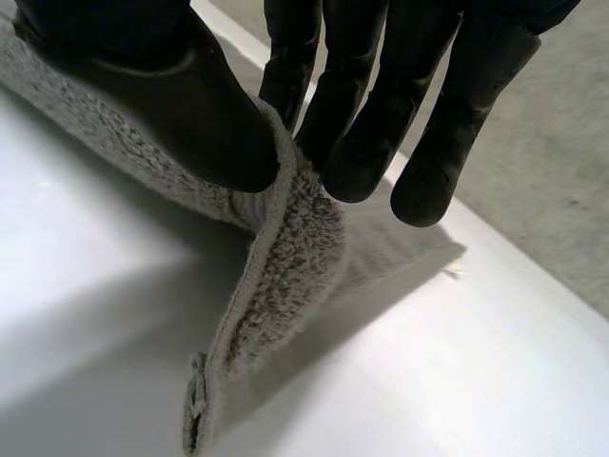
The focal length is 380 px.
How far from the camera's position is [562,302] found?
0.507 metres

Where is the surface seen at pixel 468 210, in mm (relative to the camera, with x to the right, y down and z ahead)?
(290, -25, 647)

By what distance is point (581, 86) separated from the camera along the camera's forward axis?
549 mm

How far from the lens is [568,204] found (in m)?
0.585

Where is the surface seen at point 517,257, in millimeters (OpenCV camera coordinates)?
(331, 49, 571)

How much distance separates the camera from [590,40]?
21.02 inches

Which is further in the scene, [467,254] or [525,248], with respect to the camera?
[525,248]

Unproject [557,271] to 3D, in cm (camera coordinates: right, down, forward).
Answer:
(42.1, 7.6, 61.1)

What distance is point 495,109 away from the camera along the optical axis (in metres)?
0.609

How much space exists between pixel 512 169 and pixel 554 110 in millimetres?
104

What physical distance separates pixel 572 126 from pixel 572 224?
15.2 cm

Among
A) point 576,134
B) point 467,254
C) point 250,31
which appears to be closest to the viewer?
point 467,254

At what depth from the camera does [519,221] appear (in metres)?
0.624

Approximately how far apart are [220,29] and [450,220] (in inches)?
21.96

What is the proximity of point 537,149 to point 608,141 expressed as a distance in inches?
3.50

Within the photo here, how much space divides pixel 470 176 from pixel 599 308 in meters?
0.289

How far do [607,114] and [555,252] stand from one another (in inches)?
8.59

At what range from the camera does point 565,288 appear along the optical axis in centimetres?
58.4

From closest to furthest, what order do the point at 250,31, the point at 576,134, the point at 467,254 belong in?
the point at 467,254 < the point at 576,134 < the point at 250,31

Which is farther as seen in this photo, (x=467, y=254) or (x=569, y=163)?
(x=569, y=163)

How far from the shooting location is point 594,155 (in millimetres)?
557

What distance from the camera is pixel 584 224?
1.899ft
